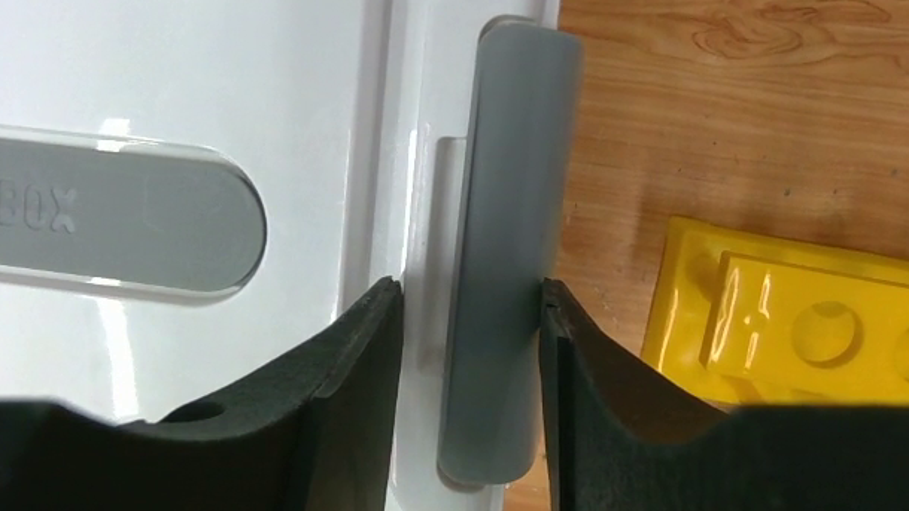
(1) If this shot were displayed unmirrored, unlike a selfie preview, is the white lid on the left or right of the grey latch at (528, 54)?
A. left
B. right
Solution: A
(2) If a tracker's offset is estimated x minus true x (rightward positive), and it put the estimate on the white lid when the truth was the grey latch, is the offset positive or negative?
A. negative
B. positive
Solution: A
